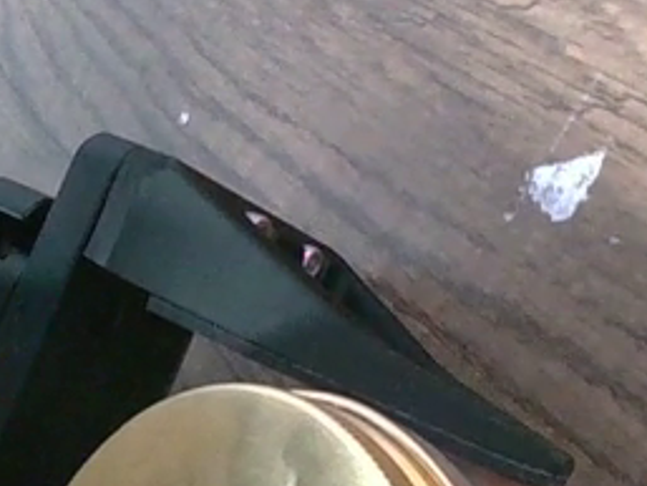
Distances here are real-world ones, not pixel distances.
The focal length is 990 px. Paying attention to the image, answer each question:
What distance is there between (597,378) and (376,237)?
0.063m

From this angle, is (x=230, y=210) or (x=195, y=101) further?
(x=195, y=101)

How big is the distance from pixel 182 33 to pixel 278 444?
0.186 metres

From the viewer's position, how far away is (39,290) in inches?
6.17

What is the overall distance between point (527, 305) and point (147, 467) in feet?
0.262

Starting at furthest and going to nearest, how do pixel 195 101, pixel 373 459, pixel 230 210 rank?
1. pixel 195 101
2. pixel 230 210
3. pixel 373 459

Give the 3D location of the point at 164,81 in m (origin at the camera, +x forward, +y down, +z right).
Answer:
(0.283, -0.045, -0.044)

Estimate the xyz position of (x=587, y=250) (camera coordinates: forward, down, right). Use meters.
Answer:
(0.175, 0.001, 0.048)

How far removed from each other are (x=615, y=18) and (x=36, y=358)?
120 millimetres

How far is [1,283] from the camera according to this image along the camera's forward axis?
16.1 centimetres

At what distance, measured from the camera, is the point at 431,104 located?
0.211 m

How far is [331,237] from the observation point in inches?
8.70

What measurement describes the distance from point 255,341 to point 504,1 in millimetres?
99

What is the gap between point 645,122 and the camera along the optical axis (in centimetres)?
17.4

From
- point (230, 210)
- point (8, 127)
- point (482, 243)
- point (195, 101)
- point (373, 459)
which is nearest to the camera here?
point (373, 459)

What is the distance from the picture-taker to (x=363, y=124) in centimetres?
22.4

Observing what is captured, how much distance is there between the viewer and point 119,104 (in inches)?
11.66

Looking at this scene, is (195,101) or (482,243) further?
(195,101)

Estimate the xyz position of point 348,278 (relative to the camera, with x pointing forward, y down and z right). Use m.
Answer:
(0.190, 0.007, 0.005)

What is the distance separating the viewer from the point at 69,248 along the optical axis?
156 mm

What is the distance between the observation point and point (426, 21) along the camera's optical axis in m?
0.219

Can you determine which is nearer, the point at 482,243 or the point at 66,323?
the point at 66,323

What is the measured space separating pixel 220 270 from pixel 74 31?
7.92 inches
